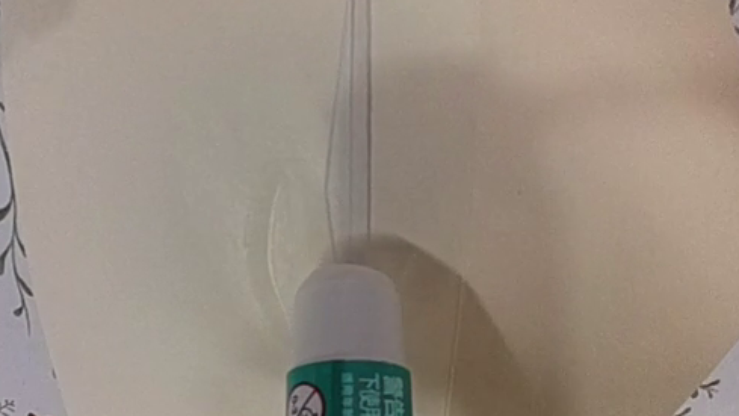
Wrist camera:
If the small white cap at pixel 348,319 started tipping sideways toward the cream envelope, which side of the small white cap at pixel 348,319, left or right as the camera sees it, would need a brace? Right.
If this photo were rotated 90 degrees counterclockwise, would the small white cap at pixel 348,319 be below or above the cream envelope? Below.
